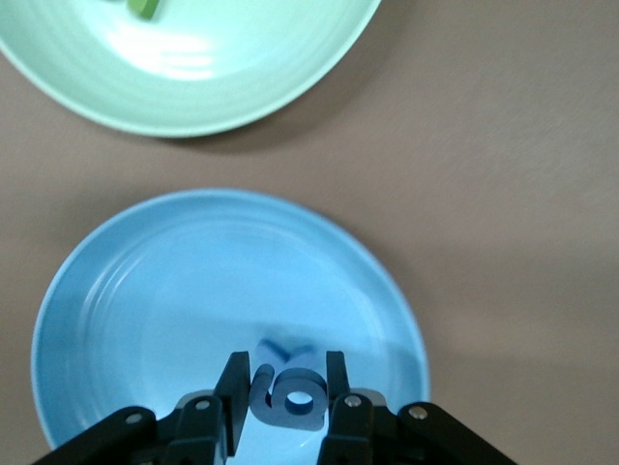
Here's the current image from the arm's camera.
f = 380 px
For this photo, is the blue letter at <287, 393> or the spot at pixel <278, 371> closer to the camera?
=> the blue letter at <287, 393>
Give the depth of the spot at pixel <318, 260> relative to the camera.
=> about 7.8 inches
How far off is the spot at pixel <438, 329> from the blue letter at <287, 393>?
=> about 3.8 inches
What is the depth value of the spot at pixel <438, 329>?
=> about 8.0 inches
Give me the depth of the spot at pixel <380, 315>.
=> about 7.8 inches
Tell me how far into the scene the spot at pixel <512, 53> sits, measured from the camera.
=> about 7.2 inches
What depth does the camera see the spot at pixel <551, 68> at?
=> about 7.1 inches
